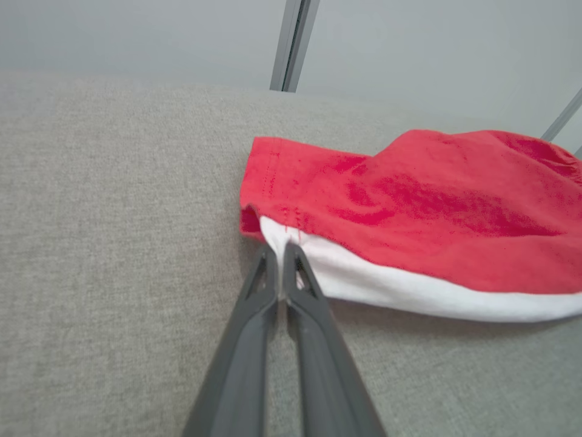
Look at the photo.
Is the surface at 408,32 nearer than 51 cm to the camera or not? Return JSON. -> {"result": false}
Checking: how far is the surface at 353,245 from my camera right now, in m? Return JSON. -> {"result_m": 0.139}
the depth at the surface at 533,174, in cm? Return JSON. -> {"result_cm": 21.0}
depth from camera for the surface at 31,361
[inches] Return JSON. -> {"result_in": 3.6}
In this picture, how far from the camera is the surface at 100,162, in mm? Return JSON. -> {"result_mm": 170}
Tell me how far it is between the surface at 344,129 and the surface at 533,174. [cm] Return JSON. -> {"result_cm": 15.5}
